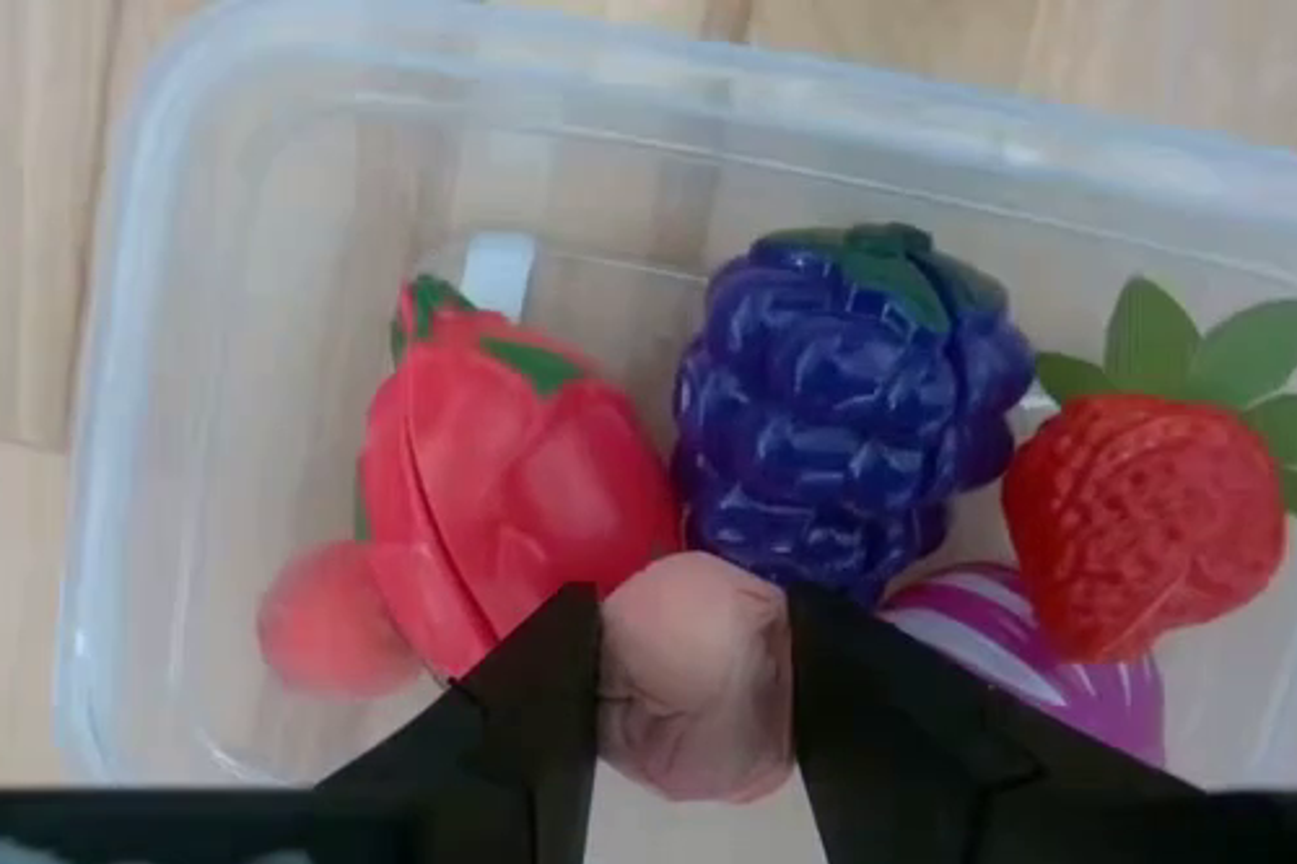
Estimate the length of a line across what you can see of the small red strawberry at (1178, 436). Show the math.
True size ≈ 3.9 cm
Edges: (1119, 304), (1251, 597)
Size in pixels = √((1251 − 1119)² + (597 − 304)²) = 321 px
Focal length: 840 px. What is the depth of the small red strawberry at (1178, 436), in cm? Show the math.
Distance = focal length × true size / size in pixels = 840 × 3.9 / 321 = 10.2 cm
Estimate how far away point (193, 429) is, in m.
0.17
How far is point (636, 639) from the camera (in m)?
0.10
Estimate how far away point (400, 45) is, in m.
0.15
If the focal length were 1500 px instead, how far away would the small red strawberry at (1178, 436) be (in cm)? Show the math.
Distance = focal length × true size / size in pixels = 1500 × 3.9 / 321 = 18.2 cm
